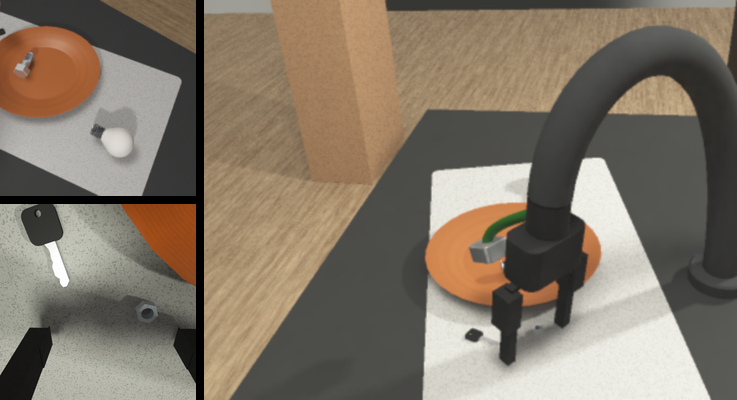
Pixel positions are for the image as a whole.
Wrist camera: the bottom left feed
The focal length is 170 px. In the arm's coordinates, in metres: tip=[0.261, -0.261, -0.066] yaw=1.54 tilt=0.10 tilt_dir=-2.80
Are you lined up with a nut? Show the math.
Nut: at (148, 316)
Where the gripper would land: (112, 329)
Offset right in the picture ~ 0.025 m
Offset up in the picture ~ 0.014 m
Picture right, in the arm's axes = (cos(yaw), sin(yaw)) = (cos(1.54), sin(1.54)) = (0.031, 1.000)
Picture up, in the arm's axes = (-sin(yaw), cos(yaw)) = (-1.000, 0.031)
Move = offset right * picture right + offset up * picture up = 0.025 * (0.031, 1.000) + 0.014 * (-1.000, 0.031) = (-0.013, 0.025) m
Target = tip + move = (0.261, -0.261) + (-0.013, 0.025) = (0.248, -0.236) m
Length of the move = sqrt((-0.013)**2 + 0.025**2) = 0.028 m
Lined up (within 0.02 m)? 0.028 >= 0.02, so no
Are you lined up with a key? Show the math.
Key: at (46, 234)
Where the gripper would land: (112, 329)
Offset right in the picture ~ -0.042 m
Offset up in the picture ~ 0.066 m
Picture right, in the arm's axes = (cos(yaw), sin(yaw)) = (cos(1.54), sin(1.54)) = (0.031, 1.000)
Picture up, in the arm's axes = (-sin(yaw), cos(yaw)) = (-1.000, 0.031)
Move = offset right * picture right + offset up * picture up = -0.042 * (0.031, 1.000) + 0.066 * (-1.000, 0.031) = (-0.067, -0.040) m
Target = tip + move = (0.261, -0.261) + (-0.067, -0.040) = (0.194, -0.301) m
Length of the move = sqrt((-0.067)**2 + (-0.040)**2) = 0.078 m
Lined up (within 0.02 m)? 0.078 >= 0.02, so no
